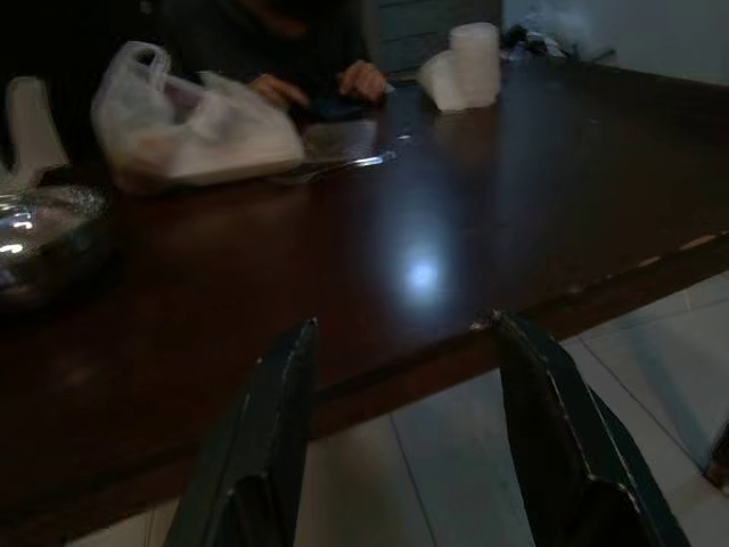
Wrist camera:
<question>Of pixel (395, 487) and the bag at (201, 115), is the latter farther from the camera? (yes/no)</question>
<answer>no</answer>
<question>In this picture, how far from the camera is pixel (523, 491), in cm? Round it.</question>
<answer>9 centimeters</answer>
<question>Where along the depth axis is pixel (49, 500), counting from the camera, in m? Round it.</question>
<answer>0.26 meters</answer>
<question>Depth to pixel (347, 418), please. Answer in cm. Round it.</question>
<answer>31 centimeters</answer>
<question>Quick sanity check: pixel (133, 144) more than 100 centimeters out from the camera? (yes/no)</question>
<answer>no</answer>
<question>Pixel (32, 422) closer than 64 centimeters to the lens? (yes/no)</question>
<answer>yes</answer>
